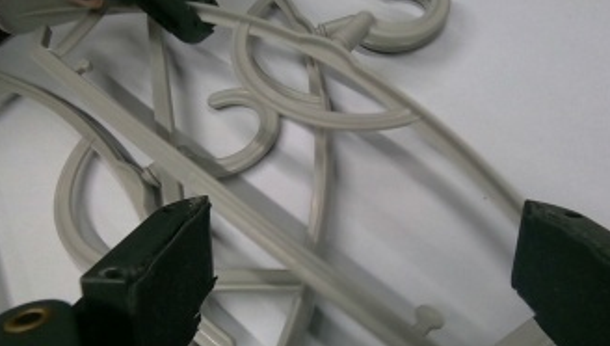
**Question:** Of the two, the spot at pixel 361,116 and the spot at pixel 320,311, which is closest to the camera?
**Answer:** The spot at pixel 320,311.

**Question:** Of the two, the spot at pixel 73,47 and the spot at pixel 317,108, which is closest to the camera?
**Answer:** The spot at pixel 317,108.

**Question:** Of the two, the spot at pixel 475,129 and the spot at pixel 237,125, which is closest to the camera?
**Answer:** The spot at pixel 475,129.

**Question:** 42 centimetres: is the spot at pixel 516,34 farther than that from the camera? (yes/no)
**Answer:** No.

**Question:** dist the spot at pixel 237,125 to the spot at pixel 475,129?
**Answer:** Around 13.4 centimetres.

